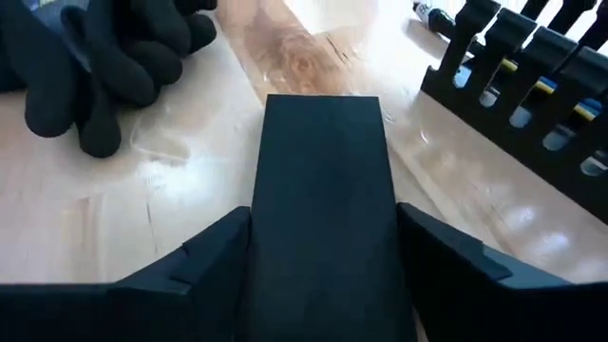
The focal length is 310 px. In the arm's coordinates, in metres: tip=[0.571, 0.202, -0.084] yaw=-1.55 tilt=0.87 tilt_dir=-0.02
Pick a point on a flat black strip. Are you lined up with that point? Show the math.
Flat black strip: pixel (323, 209)
Going straight down, the gripper lands at: (333, 224)
Gap right in the image ≈ -0.004 m
Gap up in the image ≈ 0.001 m
Image right, in the arm's axes = (cos(yaw), sin(yaw)) = (cos(-1.55), sin(-1.55)) = (0.021, -1.000)
Image up, in the arm's axes = (-sin(yaw), cos(yaw)) = (1.000, 0.021)
Move = gap right · image right + gap up · image up = -0.004 · (0.021, -1.000) + 0.001 · (1.000, 0.021) = (0.001, 0.004) m
New position = tip + move = (0.571, 0.202) + (0.001, 0.004) = (0.572, 0.206) m
Distance to move = √(0.001² + 0.004²) = 0.004 m
Lined up (within 0.02 m)? 0.004 < 0.02, so yes
